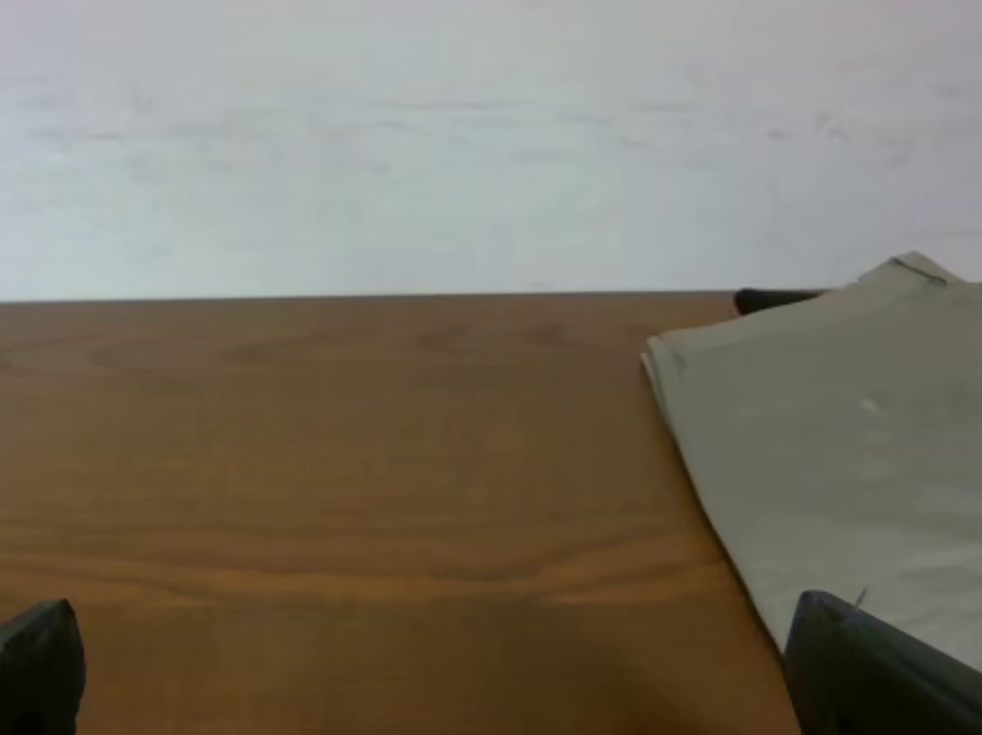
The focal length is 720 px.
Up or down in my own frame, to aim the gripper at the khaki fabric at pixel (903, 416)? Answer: It's down in the gripper's frame.
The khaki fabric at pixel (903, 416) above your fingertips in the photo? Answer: Yes.
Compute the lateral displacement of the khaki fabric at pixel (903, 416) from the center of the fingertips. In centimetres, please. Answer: From here, 26.4 cm right.
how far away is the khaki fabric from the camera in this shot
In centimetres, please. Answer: It's about 39.7 cm away.
